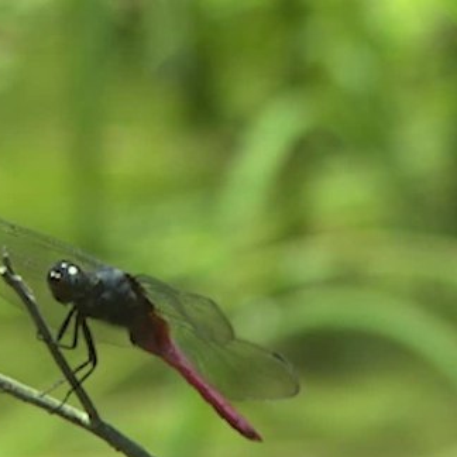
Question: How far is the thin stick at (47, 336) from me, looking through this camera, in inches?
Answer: 15.7 in

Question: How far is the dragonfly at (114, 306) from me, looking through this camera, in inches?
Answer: 17.9 in

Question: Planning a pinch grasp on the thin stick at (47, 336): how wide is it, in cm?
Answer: 0.2 cm

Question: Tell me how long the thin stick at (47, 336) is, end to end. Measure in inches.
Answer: 1.0 in

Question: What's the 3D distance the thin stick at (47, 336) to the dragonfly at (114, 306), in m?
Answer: 0.057 m

